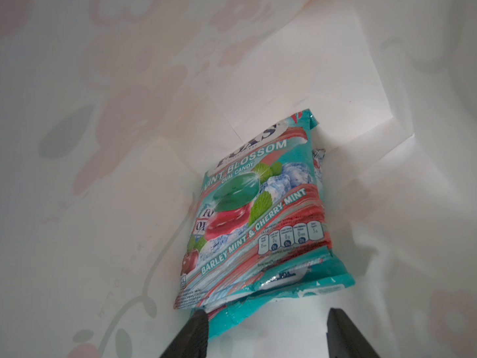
Prompt: Suppose you drive the end effector forward by 3 centimetres. Would you still come up short of the gripped packet at [260, 242]?
Response: Yep

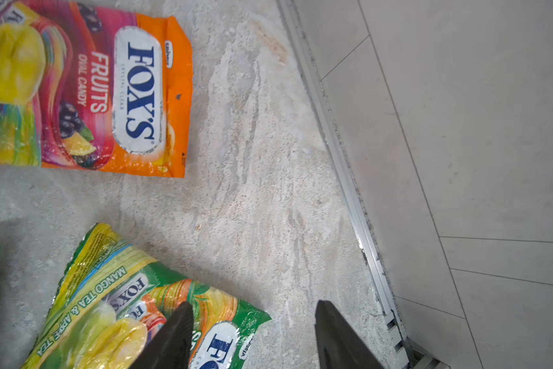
Prompt: Suppose you drive the end effector forward by 20 centimetres. Would you still come up short of the gripped packet at [74, 76]?
Response: Nope

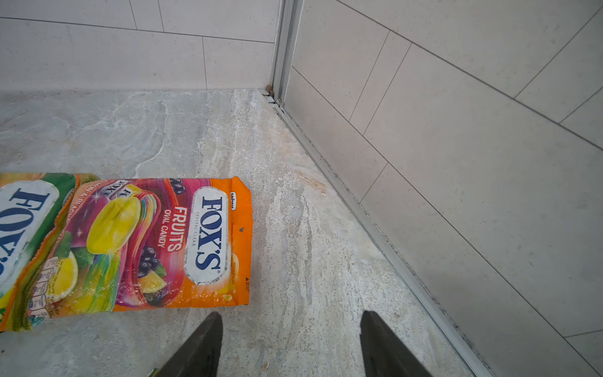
Prompt: Suppose you drive the end effector forward by 10 centimetres. Would you still come up short of the bag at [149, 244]?
Response: Nope

